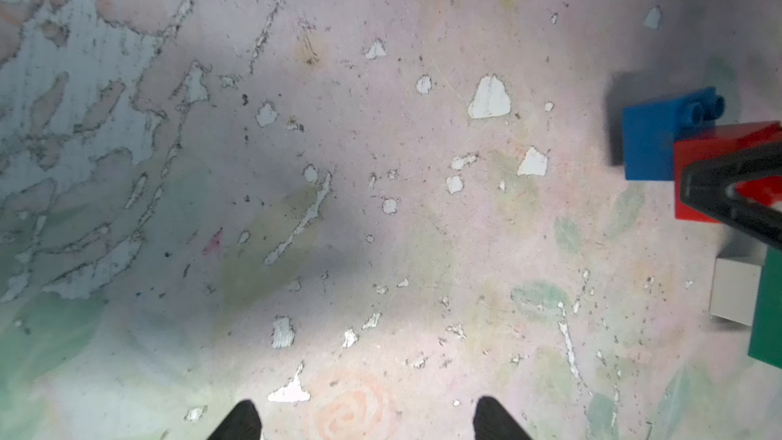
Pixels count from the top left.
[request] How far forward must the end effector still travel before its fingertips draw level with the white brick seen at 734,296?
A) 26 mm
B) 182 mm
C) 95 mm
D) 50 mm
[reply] C)
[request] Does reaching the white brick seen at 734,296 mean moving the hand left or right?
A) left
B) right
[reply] B)
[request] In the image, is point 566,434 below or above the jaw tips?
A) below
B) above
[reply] A)
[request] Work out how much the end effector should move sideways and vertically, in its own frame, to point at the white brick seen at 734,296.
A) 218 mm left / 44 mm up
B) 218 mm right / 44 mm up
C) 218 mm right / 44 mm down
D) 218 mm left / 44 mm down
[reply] C)
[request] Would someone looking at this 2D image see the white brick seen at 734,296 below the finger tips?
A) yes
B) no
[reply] B)
